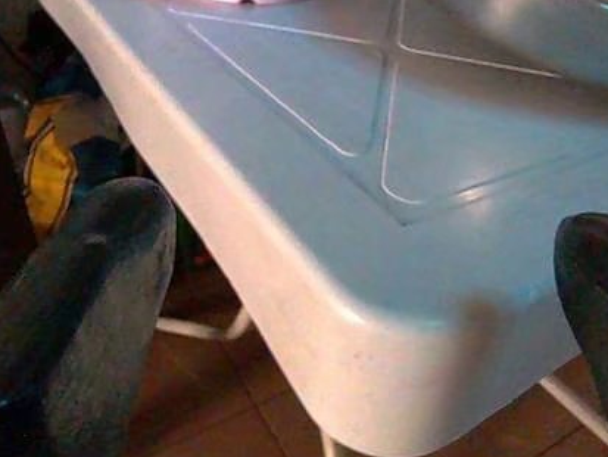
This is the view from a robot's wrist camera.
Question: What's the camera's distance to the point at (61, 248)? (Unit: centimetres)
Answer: 7.4

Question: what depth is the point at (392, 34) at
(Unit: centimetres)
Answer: 24.6

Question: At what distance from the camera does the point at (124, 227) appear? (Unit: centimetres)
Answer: 8.1

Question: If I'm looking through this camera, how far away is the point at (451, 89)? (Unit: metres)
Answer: 0.204

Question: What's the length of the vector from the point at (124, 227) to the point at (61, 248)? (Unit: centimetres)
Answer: 0.9

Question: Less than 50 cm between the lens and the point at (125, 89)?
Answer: yes

